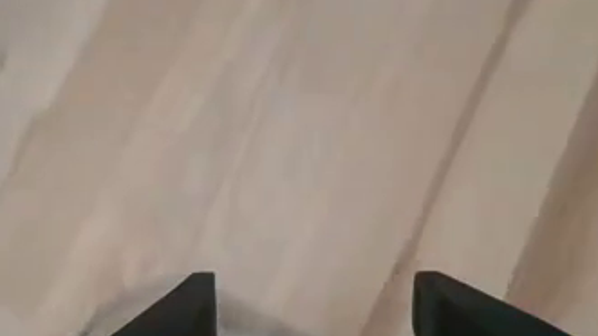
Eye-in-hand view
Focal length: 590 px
Prompt: How far away from the viewer does pixel (317, 268) sit?
Response: 0.268m.

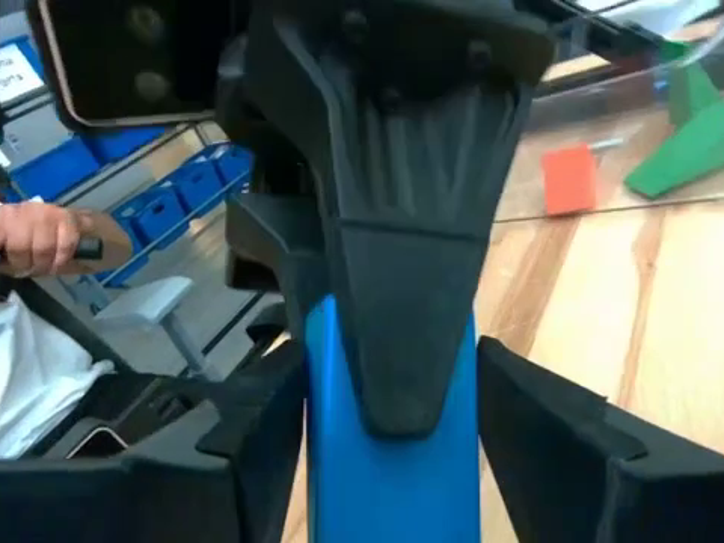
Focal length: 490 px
Prompt: How far away from the viewer does pixel (242, 199) sit?
Response: 0.138m.

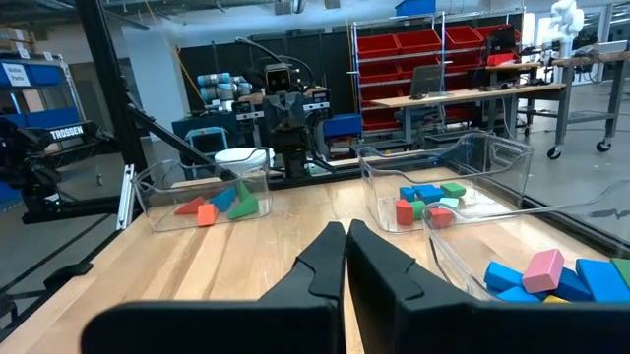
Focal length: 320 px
Prompt: How far away from the viewer does pixel (609, 180) sit?
Response: 2.453m.

